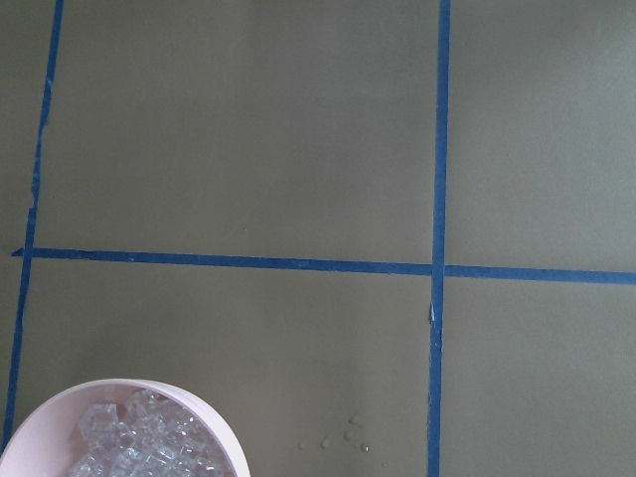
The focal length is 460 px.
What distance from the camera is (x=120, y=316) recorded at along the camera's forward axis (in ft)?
1.457

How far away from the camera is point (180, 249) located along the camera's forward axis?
44.3 cm

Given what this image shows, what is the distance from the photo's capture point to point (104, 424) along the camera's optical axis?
38.7cm

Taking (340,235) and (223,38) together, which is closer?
(340,235)

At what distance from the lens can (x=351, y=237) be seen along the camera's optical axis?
42.2 cm

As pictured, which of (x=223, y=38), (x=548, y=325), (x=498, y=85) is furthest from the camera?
(x=223, y=38)

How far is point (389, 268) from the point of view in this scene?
41.4 cm

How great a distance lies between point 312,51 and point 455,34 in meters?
0.136

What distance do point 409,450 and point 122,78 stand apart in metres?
0.453

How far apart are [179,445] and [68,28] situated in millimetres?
437

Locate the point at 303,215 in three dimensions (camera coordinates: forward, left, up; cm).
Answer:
(43.0, 1.5, 2.0)

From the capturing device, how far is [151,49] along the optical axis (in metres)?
0.471

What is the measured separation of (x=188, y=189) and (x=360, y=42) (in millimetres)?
219

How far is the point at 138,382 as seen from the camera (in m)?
0.334

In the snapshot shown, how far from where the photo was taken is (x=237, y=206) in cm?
44.0

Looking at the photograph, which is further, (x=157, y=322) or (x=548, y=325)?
(x=157, y=322)

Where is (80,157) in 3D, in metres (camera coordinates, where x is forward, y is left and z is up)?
(0.468, 0.243, 0.081)

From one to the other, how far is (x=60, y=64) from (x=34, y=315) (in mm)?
263

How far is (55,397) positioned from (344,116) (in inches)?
13.18

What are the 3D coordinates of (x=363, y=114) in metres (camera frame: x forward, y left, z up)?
(0.433, -0.041, 0.115)

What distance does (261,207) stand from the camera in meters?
0.437

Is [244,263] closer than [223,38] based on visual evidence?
Yes

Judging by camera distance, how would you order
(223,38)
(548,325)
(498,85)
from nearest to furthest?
(548,325), (498,85), (223,38)
